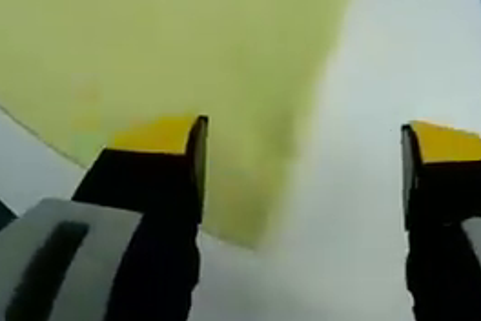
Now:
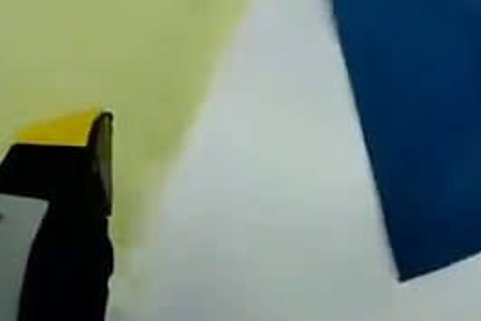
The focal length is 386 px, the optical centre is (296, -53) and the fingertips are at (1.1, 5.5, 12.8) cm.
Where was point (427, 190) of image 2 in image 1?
out of view
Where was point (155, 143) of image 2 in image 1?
[296, 57]
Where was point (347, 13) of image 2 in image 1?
out of view
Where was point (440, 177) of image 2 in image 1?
out of view
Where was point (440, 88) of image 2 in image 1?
out of view
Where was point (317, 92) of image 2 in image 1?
out of view
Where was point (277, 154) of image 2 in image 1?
[423, 59]
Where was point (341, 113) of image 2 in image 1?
[477, 19]
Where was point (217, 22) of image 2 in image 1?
out of view
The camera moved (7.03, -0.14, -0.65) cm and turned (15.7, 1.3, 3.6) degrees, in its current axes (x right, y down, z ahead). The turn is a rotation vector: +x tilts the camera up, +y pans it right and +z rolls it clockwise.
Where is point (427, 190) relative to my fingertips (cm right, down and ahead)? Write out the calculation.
Same point in image 1: out of view, so can't triangulate
Estimated depth ≈ 13.9 cm
Right of the camera ≈ 5.8 cm
Down from the camera ≈ 10.8 cm
Offset = (right, down, depth) − fingertips = (5.8, 10.8, 13.9) − (1.1, 5.5, 12.8) = (4.7, 5.3, 1.1) cm
If I closed now, would that point be between the fingertips? no
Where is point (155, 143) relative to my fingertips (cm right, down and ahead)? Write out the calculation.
Same point in image 1: (296, 57)
Lens distortion: too large to triangulate
Estimated depth ≈ 15.5 cm
Right of the camera ≈ -6.6 cm
Down from the camera ≈ 9.1 cm
Offset = (right, down, depth) − fingertips = (-6.6, 9.1, 15.5) − (1.1, 5.5, 12.8) = (-7.7, 3.6, 2.7) cm
If I closed now, would that point be between the fingertips? no
